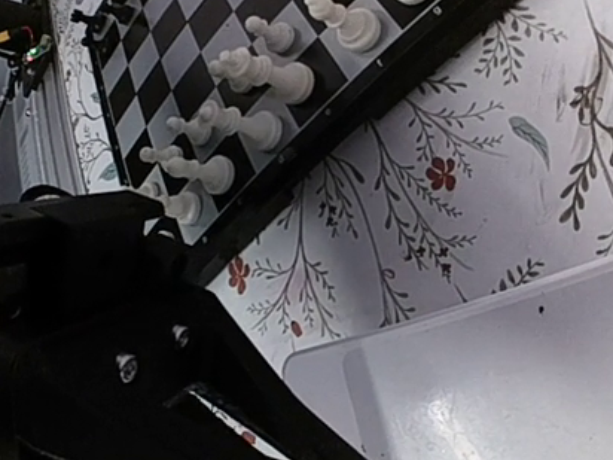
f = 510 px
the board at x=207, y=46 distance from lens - 27.6 cm
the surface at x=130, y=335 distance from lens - 11.5 cm
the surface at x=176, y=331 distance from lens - 12.6 cm
